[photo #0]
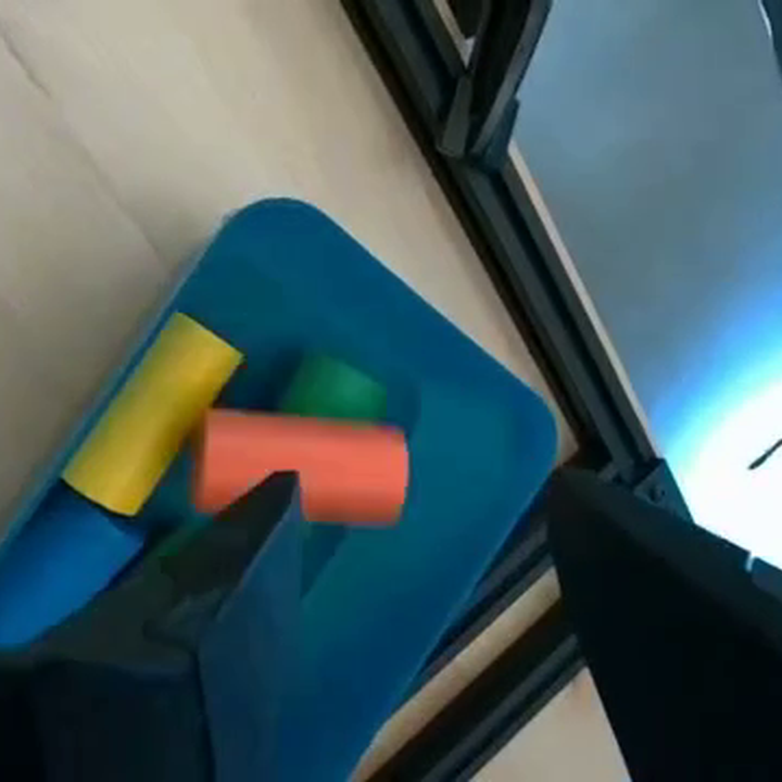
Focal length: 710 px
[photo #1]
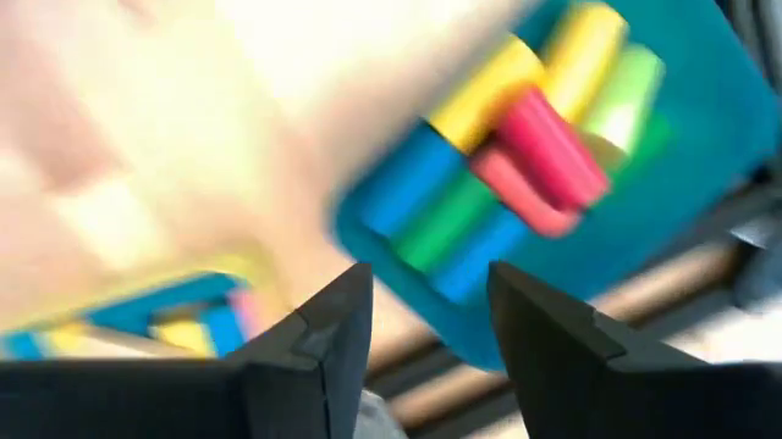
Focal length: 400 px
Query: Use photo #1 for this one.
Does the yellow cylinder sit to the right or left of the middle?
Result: right
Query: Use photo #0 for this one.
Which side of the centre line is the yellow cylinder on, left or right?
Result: left
